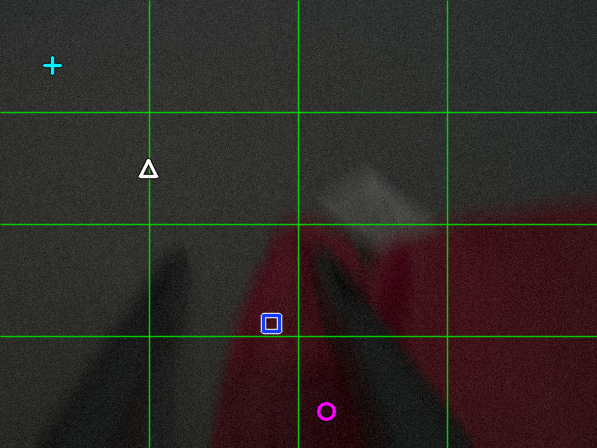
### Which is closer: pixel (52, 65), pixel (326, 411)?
pixel (326, 411)

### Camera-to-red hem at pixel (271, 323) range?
9 centimetres

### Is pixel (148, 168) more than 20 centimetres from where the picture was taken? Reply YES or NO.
NO

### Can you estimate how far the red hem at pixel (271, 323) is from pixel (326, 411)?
3 centimetres

